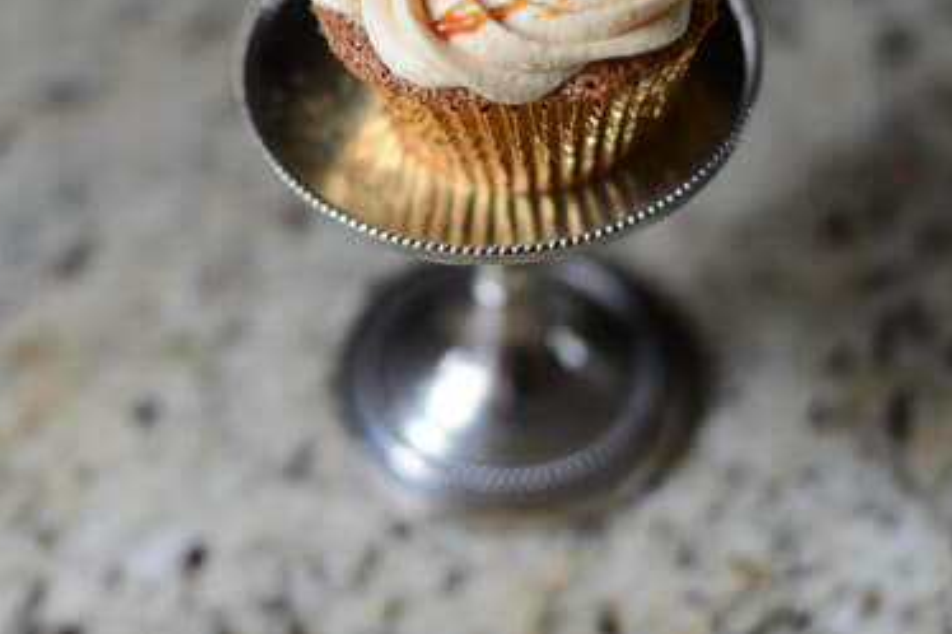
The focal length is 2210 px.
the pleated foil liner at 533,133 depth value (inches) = 15.1
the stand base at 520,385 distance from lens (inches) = 17.7
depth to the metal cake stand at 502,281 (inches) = 17.4
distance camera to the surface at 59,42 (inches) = 20.8
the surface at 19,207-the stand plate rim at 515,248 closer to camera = stand plate rim at 515,248
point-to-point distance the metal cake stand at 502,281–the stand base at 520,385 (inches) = 0.9
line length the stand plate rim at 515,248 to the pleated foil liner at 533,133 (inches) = 0.8
